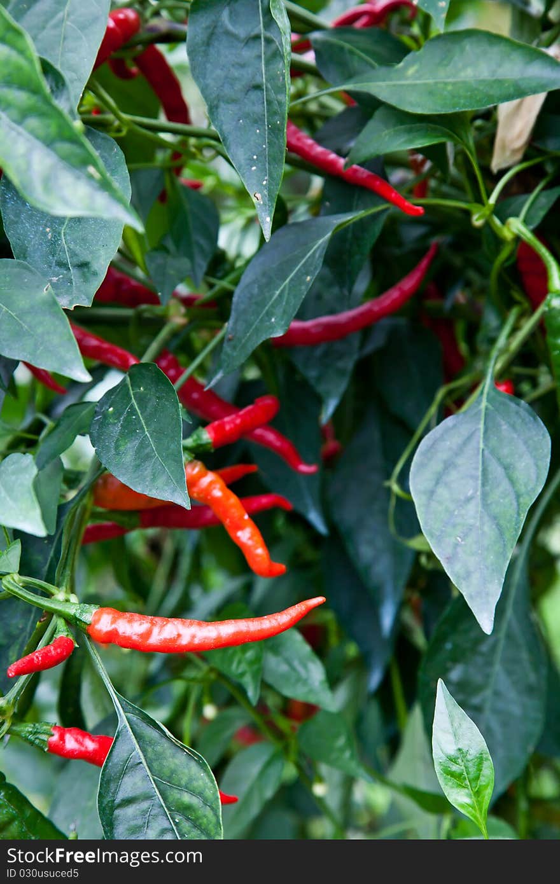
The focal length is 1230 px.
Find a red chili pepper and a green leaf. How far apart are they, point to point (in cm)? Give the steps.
Red chili pepper: at (189, 629), depth ≈ 35.5 cm
Green leaf: at (480, 491), depth ≈ 37.6 cm
Difference across the image ≈ 9.6 cm
Depth difference = 37.6 - 35.5 = 2.1 cm
Distance = √(difference across the image² + depth difference²) = √(9.6² + 2.1²) = 9.8 cm
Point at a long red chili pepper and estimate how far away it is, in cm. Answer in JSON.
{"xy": [182, 517], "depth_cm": 44.7}
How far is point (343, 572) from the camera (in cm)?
56.5
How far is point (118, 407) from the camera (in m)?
0.373
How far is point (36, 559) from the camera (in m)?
0.396
